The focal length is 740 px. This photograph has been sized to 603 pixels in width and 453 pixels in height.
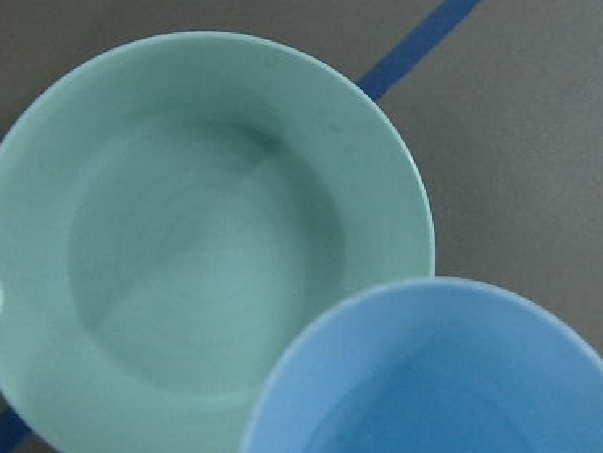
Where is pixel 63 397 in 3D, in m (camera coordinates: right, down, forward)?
(-0.063, 0.045, 0.209)

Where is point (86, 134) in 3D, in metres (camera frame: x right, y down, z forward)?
(-0.062, -0.027, 0.220)

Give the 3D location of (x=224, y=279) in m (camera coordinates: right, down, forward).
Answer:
(-0.024, 0.017, 0.242)

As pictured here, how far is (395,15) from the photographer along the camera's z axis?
259 mm

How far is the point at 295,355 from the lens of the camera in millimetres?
140

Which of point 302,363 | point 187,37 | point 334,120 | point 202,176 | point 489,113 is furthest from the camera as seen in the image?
point 489,113

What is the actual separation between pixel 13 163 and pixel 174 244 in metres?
0.058

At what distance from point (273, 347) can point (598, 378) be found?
12.0cm

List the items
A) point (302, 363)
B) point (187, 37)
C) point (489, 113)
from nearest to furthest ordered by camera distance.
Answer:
point (302, 363)
point (187, 37)
point (489, 113)

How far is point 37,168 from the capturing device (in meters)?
0.210

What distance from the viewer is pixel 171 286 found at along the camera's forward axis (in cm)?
23.9

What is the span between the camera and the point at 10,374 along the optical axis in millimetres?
195

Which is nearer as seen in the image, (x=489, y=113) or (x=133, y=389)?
(x=133, y=389)

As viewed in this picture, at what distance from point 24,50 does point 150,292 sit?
0.087 m

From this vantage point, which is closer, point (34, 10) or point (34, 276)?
point (34, 276)

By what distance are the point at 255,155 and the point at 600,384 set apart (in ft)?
0.444

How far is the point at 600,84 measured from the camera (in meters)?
0.269

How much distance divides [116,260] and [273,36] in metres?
0.090

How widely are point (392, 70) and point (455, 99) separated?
2.5cm

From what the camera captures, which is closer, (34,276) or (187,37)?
(187,37)

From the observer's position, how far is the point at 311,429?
0.508ft

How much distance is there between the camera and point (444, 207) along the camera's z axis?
0.846ft

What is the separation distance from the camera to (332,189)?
240mm
